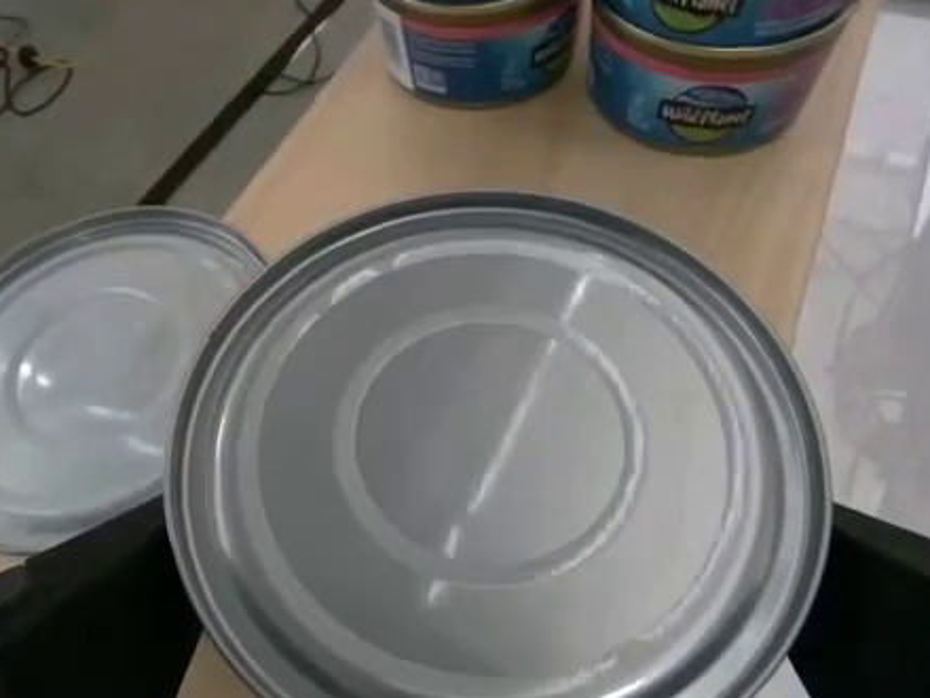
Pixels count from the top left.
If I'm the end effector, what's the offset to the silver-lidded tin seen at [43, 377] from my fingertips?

0.091 m left, 0.008 m up, 0.040 m forward

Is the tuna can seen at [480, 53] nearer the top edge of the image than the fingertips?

yes

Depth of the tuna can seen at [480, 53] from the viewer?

about 0.245 m

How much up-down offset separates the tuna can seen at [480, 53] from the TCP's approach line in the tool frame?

0.085 m up

